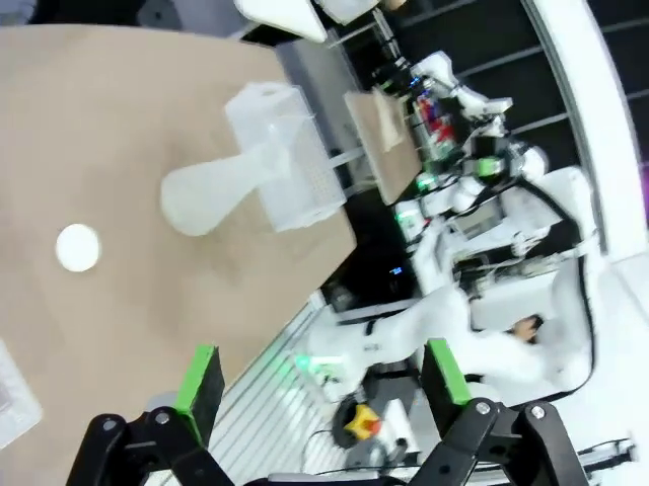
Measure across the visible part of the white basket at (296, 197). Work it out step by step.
Real size ~ 29.2 cm
Edges: (257, 84), (312, 223)
Size in the image = sqrt((312 - 257)**2 + (223 - 84)**2) = 149 px
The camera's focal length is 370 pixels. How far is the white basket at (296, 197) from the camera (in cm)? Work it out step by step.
Depth = focal length * real size / size in the image = 370 * 29.2 / 149 = 72.5 cm
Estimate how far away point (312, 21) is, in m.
1.238
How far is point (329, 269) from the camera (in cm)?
83.7
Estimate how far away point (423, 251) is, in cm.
200.3
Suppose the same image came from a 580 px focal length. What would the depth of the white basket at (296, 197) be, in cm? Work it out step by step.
Depth = focal length * real size / size in the image = 580 * 29.2 / 149 = 113.7 cm
